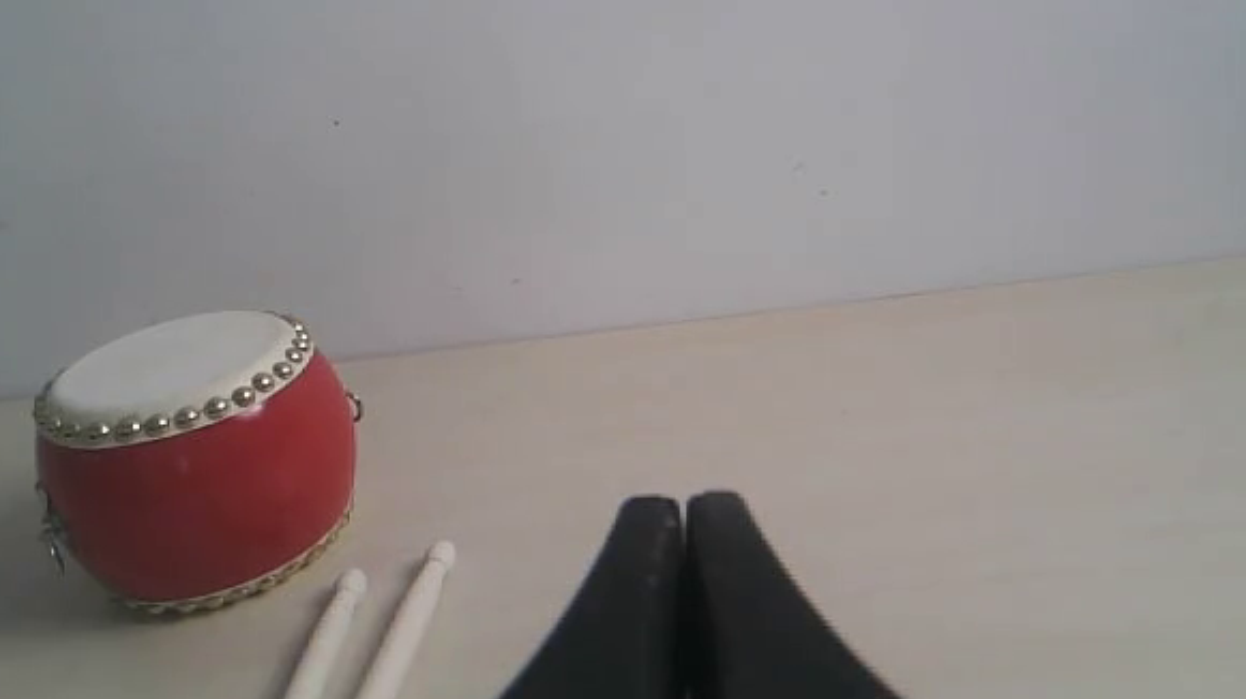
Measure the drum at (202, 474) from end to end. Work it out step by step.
Physical span ≈ 14.3 cm
Edge pixels: (180, 320), (221, 606)
Apparent span = sqrt((221 - 180)^2 + (606 - 320)^2) = 289 px
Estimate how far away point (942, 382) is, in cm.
59.7
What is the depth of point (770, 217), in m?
0.685
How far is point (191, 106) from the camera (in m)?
0.646
